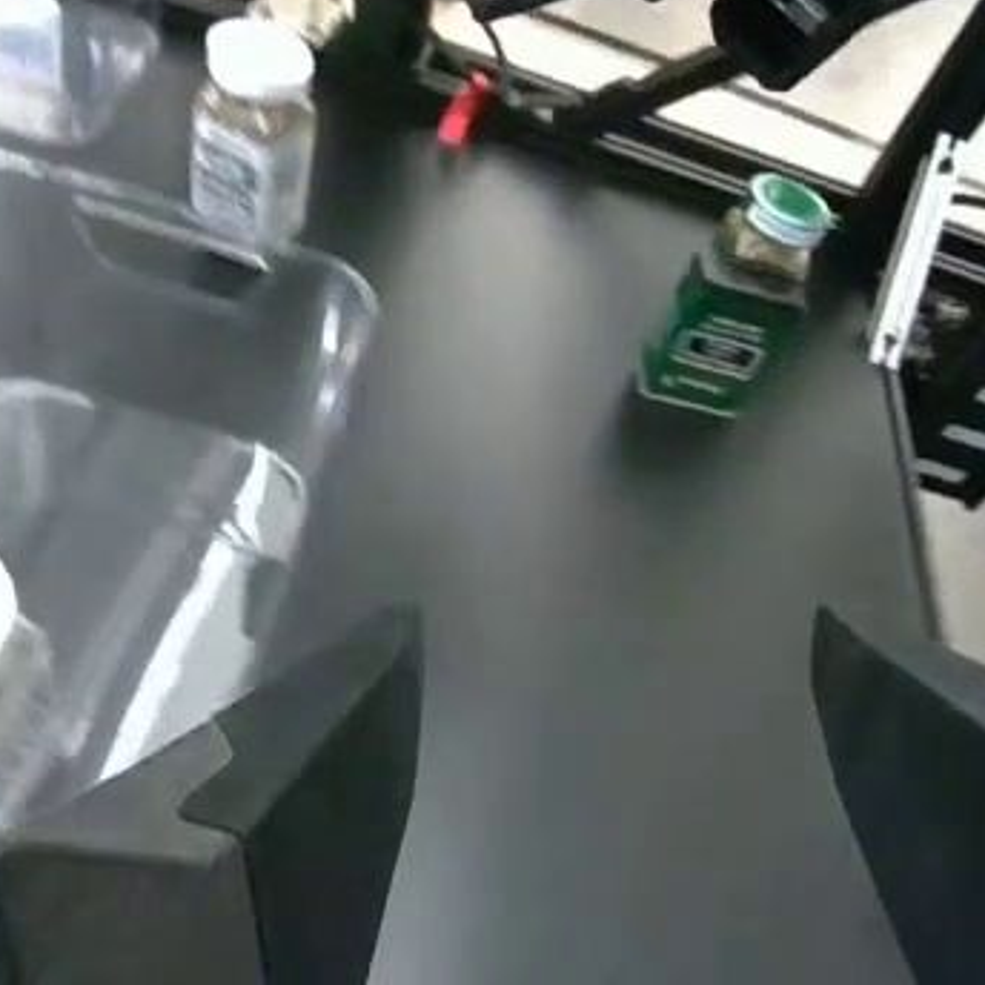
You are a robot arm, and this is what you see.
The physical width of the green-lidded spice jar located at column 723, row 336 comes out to 6 cm.
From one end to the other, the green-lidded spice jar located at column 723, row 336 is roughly 13 cm.
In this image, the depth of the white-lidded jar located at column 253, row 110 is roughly 41 cm.
